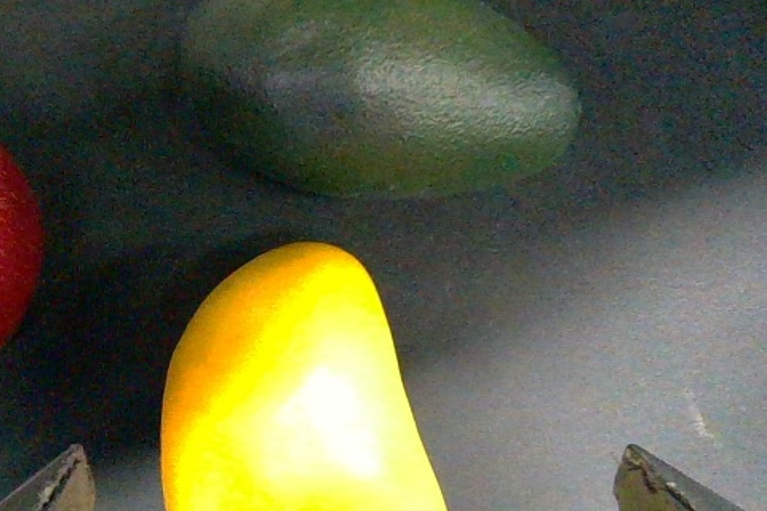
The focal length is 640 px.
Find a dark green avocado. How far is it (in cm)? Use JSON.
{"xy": [385, 72], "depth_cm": 13.6}
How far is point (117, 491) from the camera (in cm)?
16.8
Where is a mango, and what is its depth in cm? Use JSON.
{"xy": [306, 487], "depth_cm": 12.2}
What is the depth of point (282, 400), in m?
0.125
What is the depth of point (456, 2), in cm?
14.2
